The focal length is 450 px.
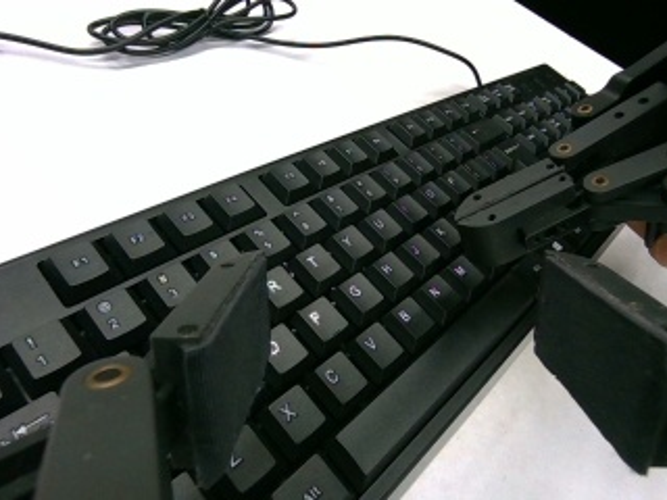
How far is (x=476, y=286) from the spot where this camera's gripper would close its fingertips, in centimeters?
8.5

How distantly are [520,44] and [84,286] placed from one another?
0.44 metres

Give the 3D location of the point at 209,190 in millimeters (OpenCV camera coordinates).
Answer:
(-49, -24, 183)

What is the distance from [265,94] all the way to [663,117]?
20.2 cm

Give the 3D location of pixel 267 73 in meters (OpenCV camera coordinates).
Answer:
(-0.040, -0.110, 0.285)

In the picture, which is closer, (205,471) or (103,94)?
(205,471)

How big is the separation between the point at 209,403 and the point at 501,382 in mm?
147

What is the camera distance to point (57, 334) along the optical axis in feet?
0.44

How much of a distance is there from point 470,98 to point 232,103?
0.486 feet

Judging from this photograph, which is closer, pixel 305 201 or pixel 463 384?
pixel 463 384

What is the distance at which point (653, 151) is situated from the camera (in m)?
0.15

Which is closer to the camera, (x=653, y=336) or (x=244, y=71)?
(x=653, y=336)

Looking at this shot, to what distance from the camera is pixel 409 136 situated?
240 mm

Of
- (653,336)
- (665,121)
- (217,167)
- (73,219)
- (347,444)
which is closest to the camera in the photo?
(653,336)

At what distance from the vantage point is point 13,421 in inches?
4.64

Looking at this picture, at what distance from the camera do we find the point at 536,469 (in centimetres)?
16.3

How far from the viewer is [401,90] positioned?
12.35 inches

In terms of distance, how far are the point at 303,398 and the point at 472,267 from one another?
0.10m

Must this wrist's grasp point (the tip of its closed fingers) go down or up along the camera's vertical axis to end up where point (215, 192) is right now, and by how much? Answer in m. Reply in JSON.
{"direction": "up", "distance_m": 0.030}

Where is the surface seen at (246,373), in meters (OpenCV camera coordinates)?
(-0.017, 0.024, 0.089)

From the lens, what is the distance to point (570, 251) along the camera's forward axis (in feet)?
0.72

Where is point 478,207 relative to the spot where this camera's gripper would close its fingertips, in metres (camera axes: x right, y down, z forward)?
(0.036, -0.024, 0.053)

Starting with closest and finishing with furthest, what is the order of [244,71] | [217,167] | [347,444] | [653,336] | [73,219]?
[653,336] → [347,444] → [73,219] → [217,167] → [244,71]

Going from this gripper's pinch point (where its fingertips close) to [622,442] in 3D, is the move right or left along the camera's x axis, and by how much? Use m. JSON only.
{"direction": "right", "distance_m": 0.030}

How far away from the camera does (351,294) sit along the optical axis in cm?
16.7

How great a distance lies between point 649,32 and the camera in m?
0.55

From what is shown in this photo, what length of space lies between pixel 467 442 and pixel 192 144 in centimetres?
18.3
